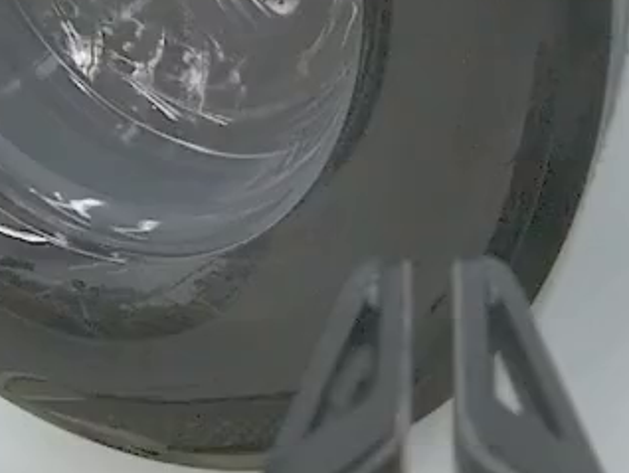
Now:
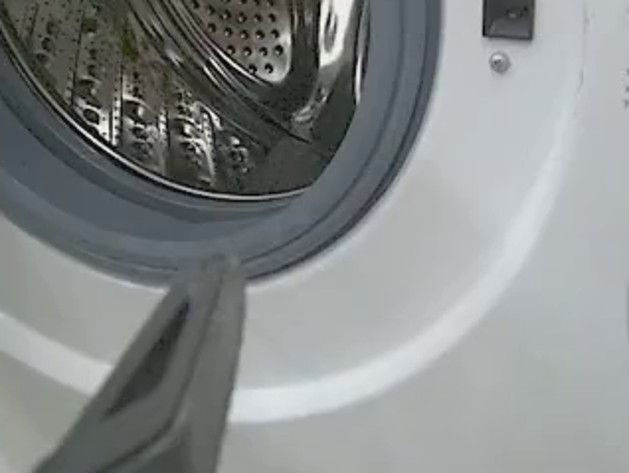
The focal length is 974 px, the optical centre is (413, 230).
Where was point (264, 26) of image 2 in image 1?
out of view
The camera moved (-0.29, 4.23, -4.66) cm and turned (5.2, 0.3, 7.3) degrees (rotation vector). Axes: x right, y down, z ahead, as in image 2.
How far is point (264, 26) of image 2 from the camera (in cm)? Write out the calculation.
Same point in image 1: out of view, so can't triangulate
Depth ≈ 84.9 cm
